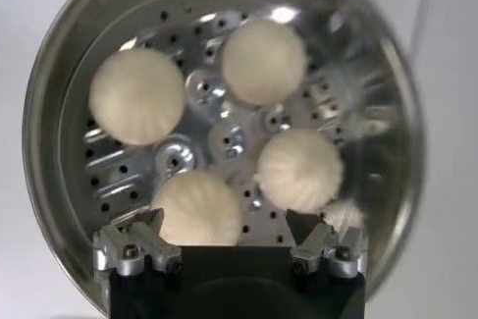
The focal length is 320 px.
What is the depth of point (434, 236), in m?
0.458
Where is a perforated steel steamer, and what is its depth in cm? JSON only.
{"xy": [169, 4], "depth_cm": 28.8}
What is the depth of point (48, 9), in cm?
40.3
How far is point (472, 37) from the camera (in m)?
0.494
